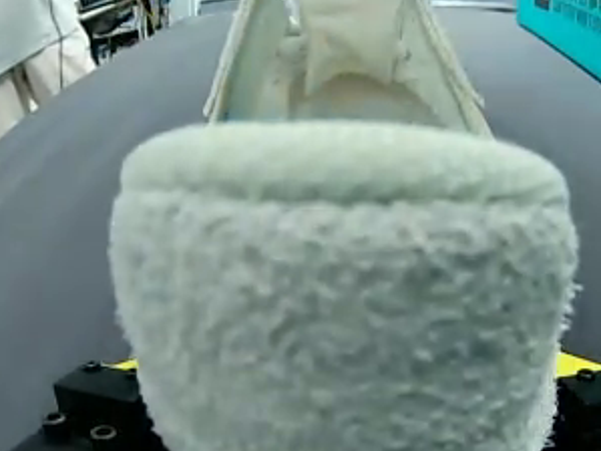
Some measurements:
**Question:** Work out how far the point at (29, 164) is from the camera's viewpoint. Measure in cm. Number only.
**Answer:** 32.0

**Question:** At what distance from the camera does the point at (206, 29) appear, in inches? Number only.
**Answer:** 26.5

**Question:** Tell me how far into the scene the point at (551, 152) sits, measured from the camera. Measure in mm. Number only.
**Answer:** 238

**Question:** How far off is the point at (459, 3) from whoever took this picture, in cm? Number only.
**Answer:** 70.7

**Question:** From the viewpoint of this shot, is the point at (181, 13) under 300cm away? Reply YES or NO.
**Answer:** YES

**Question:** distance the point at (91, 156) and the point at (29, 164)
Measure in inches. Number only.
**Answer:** 3.0

